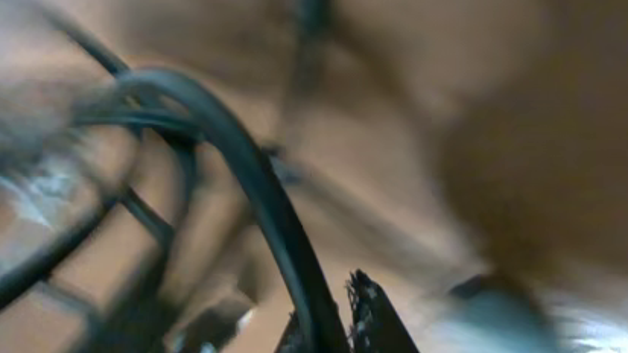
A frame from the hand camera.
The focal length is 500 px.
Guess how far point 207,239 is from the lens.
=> 19.1 centimetres
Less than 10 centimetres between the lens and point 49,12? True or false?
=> False
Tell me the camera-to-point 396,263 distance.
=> 14.2 centimetres
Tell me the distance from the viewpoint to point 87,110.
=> 23.0 centimetres
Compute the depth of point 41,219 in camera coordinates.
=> 26.1 centimetres
